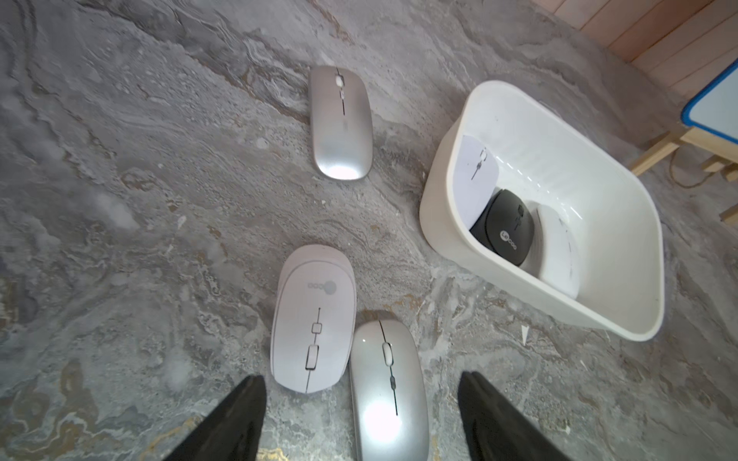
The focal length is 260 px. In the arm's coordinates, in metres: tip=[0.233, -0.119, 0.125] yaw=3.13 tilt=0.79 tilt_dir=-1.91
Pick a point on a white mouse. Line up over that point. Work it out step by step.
White mouse: pixel (313, 319)
Going straight down, the gripper lands at: (322, 349)
Offset right in the picture ≈ -0.007 m
Offset up in the picture ≈ 0.019 m
Picture right, in the arm's axes = (cos(yaw), sin(yaw)) = (cos(3.13), sin(3.13)) = (-1.000, 0.012)
Picture up, in the arm's axes = (-sin(yaw), cos(yaw)) = (-0.012, -1.000)
Move = offset right * picture right + offset up * picture up = -0.007 * (-1.000, 0.012) + 0.019 * (-0.012, -1.000) = (0.007, -0.019) m
Target = tip + move = (0.233, -0.119) + (0.007, -0.019) = (0.240, -0.138) m
Distance to move = sqrt(0.007^2 + (-0.019)^2) = 0.02025 m
Lined up already (within 0.02 m)? 0.02025 >= 0.02, so no
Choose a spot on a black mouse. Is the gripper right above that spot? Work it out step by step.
Black mouse: pixel (504, 228)
Going straight down, the gripper lands at: (322, 349)
Offset right in the picture ≈ 0.166 m
Offset up in the picture ≈ 0.093 m
Picture right, in the arm's axes = (cos(yaw), sin(yaw)) = (cos(3.13), sin(3.13)) = (-1.000, 0.012)
Picture up, in the arm's axes = (-sin(yaw), cos(yaw)) = (-0.012, -1.000)
Move = offset right * picture right + offset up * picture up = 0.166 * (-1.000, 0.012) + 0.093 * (-0.012, -1.000) = (-0.167, -0.091) m
Target = tip + move = (0.233, -0.119) + (-0.167, -0.091) = (0.066, -0.210) m
Distance to move = sqrt((-0.167)^2 + (-0.091)^2) = 0.190 m
Lined up (within 0.02 m)? 0.190 >= 0.02, so no
